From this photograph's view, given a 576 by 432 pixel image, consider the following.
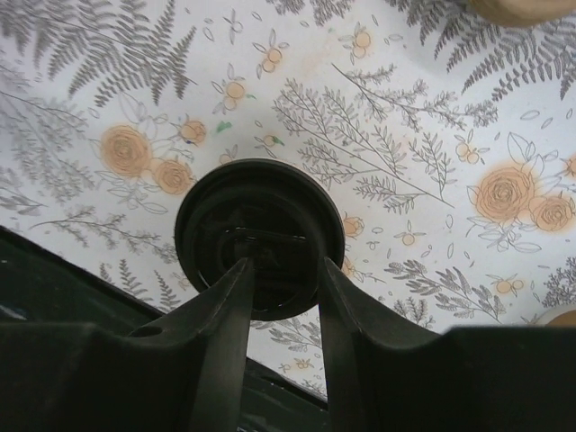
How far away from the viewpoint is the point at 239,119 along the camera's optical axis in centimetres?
25.9

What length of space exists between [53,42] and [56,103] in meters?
0.042

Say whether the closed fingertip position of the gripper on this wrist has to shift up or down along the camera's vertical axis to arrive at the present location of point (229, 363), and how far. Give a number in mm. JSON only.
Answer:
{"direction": "down", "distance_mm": 20}

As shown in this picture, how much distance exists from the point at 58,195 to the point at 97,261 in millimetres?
62

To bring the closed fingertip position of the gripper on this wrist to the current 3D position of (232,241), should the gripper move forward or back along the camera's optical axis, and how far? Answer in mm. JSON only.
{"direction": "forward", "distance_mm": 23}

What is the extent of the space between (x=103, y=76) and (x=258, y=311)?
0.208 metres

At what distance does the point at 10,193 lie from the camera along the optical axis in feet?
0.948

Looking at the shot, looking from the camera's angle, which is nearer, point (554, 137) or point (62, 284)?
point (554, 137)

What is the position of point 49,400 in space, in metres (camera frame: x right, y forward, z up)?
(-0.021, 0.031, -0.016)

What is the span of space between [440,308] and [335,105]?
18.6 cm

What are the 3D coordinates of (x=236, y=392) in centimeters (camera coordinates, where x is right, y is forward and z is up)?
(-1.7, 11.2, -5.5)

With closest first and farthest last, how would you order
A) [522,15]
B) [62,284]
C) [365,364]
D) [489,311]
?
1. [365,364]
2. [522,15]
3. [489,311]
4. [62,284]

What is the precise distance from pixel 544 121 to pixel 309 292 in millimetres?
212

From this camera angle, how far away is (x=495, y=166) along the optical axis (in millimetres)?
257

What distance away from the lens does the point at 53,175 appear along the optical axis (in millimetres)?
282

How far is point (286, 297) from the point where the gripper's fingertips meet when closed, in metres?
0.036

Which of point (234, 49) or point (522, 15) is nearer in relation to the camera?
point (522, 15)

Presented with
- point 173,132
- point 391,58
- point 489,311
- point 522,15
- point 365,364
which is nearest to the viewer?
point 365,364

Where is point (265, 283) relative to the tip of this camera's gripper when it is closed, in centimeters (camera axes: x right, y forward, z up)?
(-1.0, 2.8, -1.3)

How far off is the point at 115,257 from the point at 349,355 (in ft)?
0.897

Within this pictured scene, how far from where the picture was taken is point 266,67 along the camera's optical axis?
0.247 meters

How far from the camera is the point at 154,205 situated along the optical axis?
284 millimetres

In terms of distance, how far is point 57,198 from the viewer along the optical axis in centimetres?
28.8

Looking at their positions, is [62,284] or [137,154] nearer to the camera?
[137,154]

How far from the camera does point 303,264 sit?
17.1cm

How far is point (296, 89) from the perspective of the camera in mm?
251

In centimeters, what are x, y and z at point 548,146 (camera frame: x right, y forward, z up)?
(18.6, 25.0, 5.3)
